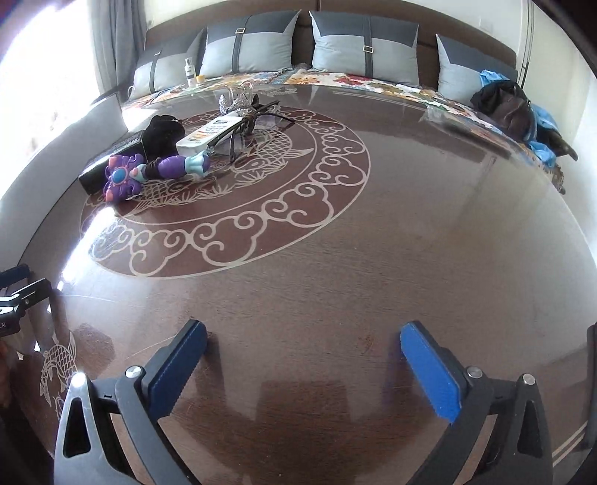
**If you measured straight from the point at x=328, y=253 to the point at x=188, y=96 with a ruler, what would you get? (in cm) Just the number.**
60.7

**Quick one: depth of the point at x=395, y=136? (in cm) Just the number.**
24.9

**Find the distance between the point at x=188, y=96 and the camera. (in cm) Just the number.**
44.1

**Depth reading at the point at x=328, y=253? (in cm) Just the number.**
14.1

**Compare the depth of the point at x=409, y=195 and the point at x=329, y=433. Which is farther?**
point at x=409, y=195

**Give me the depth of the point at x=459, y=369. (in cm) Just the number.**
6.3

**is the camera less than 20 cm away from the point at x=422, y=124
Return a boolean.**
false

